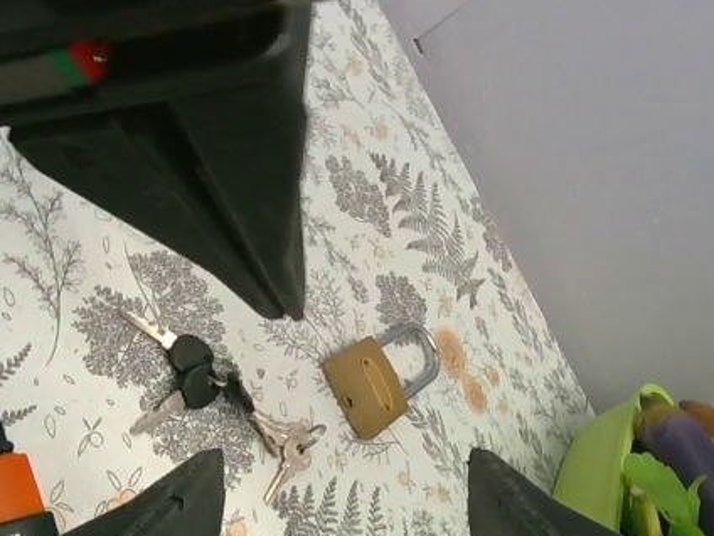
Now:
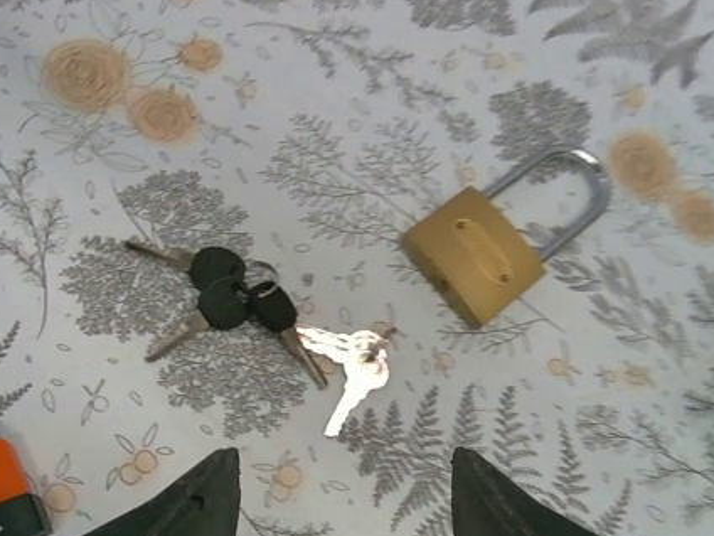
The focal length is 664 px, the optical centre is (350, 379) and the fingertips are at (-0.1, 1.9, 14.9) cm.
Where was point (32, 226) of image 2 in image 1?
[53, 260]
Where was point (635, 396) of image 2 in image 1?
[442, 509]
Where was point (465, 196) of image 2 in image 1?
[368, 342]
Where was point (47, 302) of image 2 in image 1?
[59, 334]
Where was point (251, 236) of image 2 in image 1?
[225, 326]
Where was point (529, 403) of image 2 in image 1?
[387, 501]
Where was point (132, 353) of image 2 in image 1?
[127, 399]
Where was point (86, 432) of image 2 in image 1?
[81, 463]
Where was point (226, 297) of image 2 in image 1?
[200, 378]
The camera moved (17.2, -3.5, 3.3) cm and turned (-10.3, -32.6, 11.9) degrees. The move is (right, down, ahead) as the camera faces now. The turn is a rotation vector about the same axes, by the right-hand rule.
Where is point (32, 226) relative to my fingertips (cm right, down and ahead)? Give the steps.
In image 1: (53, 260)
Lens distortion: small
Without the rotation = (53, 260) rotated by (10.3, 32.6, -11.9) degrees = (414, 169)
Shift in x = 414 - 32 = 382 px
Pixels from centre = 414 - 350 = 64 px
Depth = (focal length · move right - pixels from centre · move ahead) / shift = (664 · 17.2 - 64 · 3.3) / 382 = (11420.8 - 211.2) / 382 = 11209.6 / 382 = 29.3 cm
Right of the camera ≈ -14.2 cm
Down from the camera ≈ -6.8 cm
Offset = (right, down, depth) - fingertips = (-14.2, -6.8, 29.3) - (-0.1, 1.9, 14.9) = (-14.1, -8.7, 14.4) cm
Between the fingers? no
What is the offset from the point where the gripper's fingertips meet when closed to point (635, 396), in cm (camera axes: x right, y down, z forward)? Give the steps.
In image 1: (442, 509)
Lens distortion: small
Without the rotation = (442, 509) rotated by (10.3, 32.6, -11.9) degrees = (930, 330)
Shift in x = 930 - 635 = 295 px
Pixels from centre = 930 - 350 = 580 px
Depth = (focal length · move right - pixels from centre · move ahead) / shift = (664 · 17.2 - 580 · 3.3) / 295 = (11420.8 - 1914) / 295 = 9506.8 / 295 = 32.2 cm
Right of the camera = (x - centre x) · depth / focal length = (635 - 350) · 32.2 / 664 = 13.8 cm
Down from the camera = (y - centre y) · depth / focal length = (396 - 379) · 32.2 / 664 = 0.8 cm
Offset = (right, down, depth) - fingertips = (13.8, 0.8, 32.2) - (-0.1, 1.9, 14.9) = (13.9, -1.1, 17.3) cm
Between the fingers? no
